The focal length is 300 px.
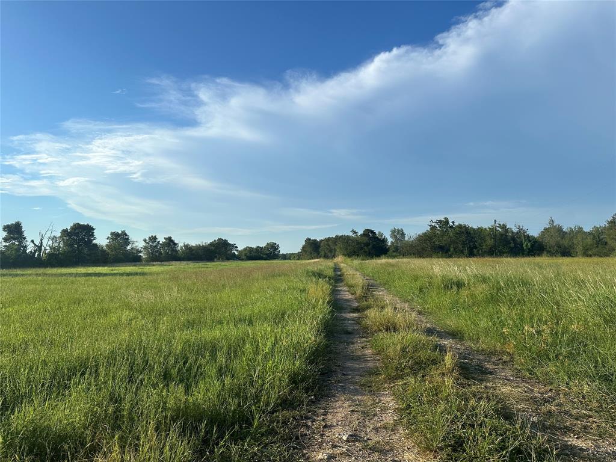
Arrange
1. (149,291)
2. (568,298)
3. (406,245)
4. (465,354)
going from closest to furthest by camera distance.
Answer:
(465,354), (568,298), (149,291), (406,245)

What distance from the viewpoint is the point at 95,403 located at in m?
2.68

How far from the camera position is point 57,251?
65375 millimetres

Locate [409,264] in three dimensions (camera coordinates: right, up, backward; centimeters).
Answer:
(765, -250, -2266)

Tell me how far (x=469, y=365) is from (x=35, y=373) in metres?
5.36

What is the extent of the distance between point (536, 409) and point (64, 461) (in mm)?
4075

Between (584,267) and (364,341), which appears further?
(584,267)

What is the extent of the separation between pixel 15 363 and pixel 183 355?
73.5 inches

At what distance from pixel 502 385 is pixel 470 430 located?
5.00ft

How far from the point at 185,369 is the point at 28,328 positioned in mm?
4646

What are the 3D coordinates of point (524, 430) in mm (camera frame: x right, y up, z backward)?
(1766, -1624, -2459)

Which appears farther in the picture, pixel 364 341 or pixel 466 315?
pixel 466 315

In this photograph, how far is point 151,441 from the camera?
215cm

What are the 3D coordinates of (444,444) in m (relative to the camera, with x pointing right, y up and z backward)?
(1.06, -1.65, -2.33)

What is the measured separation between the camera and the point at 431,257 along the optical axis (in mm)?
63625

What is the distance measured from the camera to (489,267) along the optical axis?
13.5m

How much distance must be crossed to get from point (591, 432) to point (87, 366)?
5.23 metres

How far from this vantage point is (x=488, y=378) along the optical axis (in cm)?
378

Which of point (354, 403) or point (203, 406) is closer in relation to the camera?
point (203, 406)

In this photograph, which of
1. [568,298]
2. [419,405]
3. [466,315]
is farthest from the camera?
[466,315]

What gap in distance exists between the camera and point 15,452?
221 cm

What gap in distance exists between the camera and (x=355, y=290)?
41.8 ft

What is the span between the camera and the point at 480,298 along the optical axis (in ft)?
25.5
